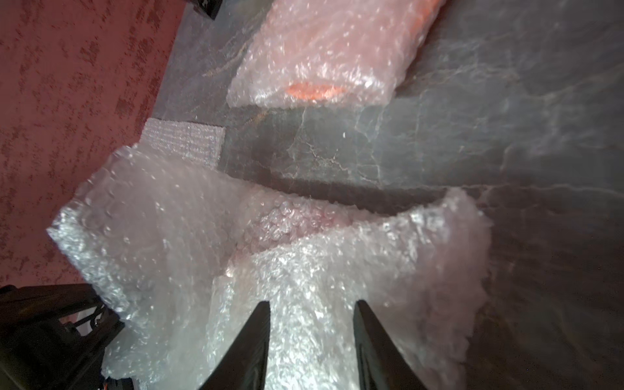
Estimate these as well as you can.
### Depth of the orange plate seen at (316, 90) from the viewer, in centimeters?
15.1 cm

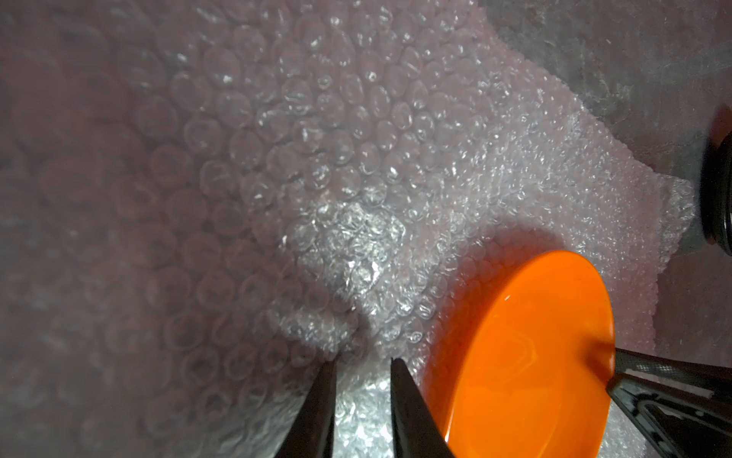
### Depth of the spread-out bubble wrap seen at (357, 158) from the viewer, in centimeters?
9.9 cm

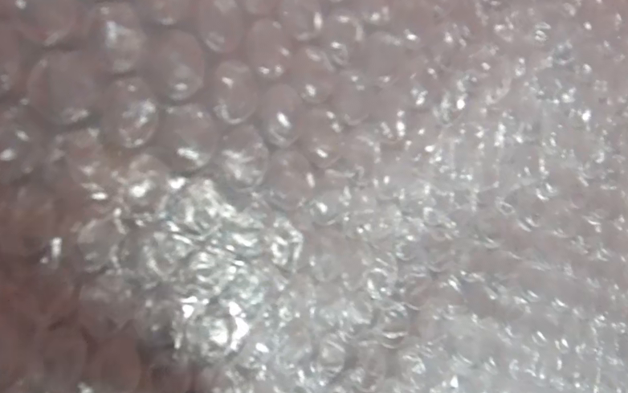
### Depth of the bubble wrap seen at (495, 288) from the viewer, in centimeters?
15.0 cm

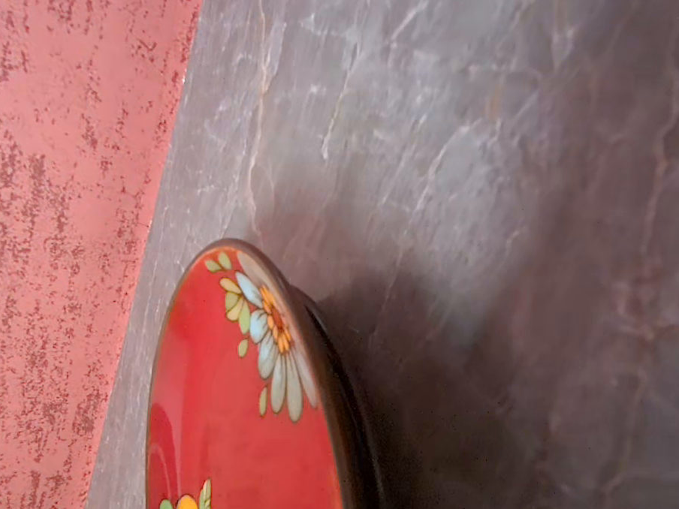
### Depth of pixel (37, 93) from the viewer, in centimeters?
33.7 cm

